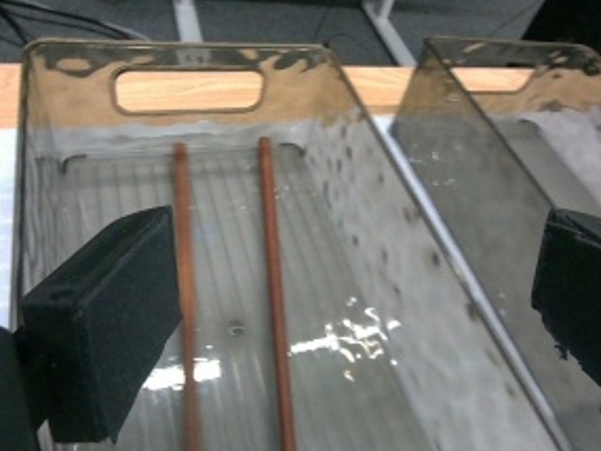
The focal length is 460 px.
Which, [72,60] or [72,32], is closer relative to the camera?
[72,60]

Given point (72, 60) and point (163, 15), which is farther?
point (163, 15)

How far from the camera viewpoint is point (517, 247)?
24.1 centimetres

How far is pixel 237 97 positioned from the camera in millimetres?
342

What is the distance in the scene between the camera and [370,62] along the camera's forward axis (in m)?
1.565

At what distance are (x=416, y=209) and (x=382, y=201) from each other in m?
0.028

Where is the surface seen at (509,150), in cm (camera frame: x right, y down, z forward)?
(11.1, -4.0, 23.9)

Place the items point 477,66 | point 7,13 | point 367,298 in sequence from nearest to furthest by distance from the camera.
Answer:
point 367,298 → point 477,66 → point 7,13

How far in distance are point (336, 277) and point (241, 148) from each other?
0.110 meters

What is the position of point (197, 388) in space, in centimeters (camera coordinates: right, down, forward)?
(-4.6, 7.3, 20.5)

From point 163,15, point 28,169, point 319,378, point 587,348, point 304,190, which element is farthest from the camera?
point 163,15

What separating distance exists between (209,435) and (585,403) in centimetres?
17.4

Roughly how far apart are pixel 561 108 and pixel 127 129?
33.8 centimetres

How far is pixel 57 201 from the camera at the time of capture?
237 mm

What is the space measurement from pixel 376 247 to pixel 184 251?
0.102m

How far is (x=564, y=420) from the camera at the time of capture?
0.225 m

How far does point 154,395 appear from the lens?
200mm

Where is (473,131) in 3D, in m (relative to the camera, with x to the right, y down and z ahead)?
(0.101, -0.055, 0.263)

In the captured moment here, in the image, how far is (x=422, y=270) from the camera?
201mm

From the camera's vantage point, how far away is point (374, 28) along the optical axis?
170.0 cm

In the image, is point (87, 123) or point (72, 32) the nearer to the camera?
point (87, 123)

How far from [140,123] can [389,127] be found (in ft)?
0.597

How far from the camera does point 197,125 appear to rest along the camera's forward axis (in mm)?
285
